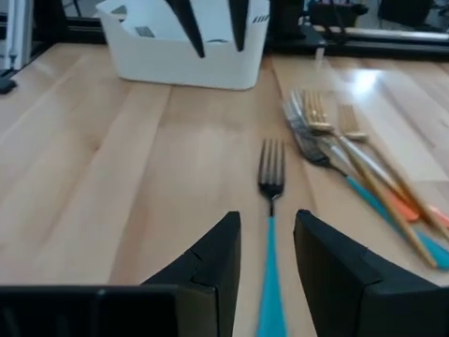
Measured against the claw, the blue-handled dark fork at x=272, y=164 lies right.
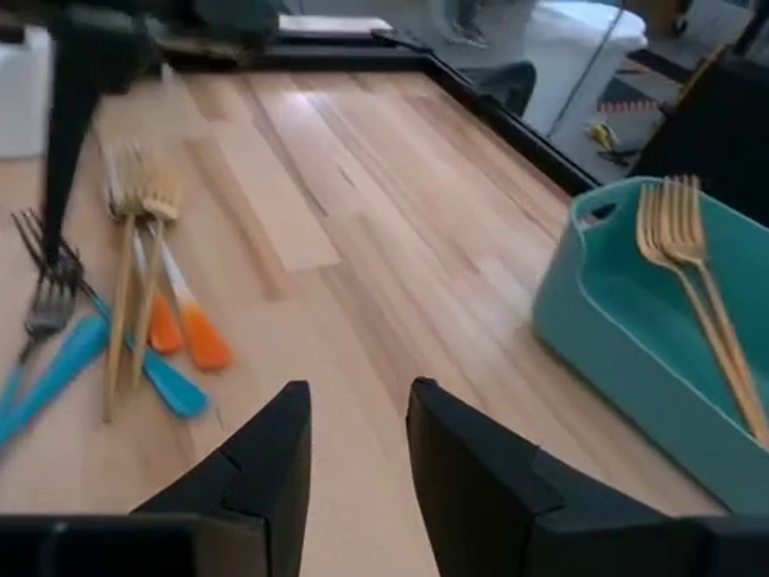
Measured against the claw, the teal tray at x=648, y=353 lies right.
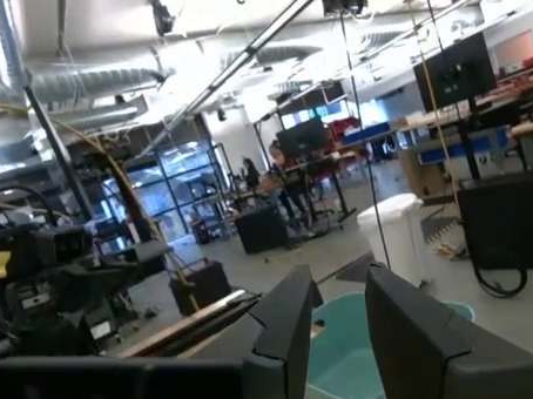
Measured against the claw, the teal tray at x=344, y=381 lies right.
